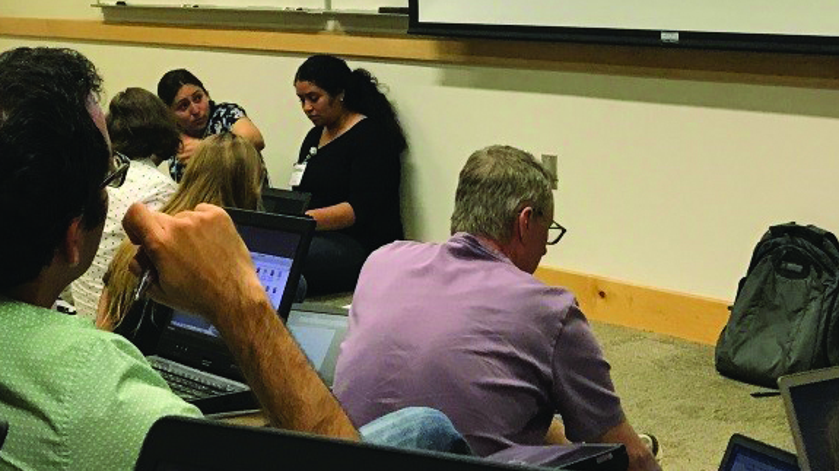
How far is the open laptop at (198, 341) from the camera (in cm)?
264.1
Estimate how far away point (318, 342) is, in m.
2.783
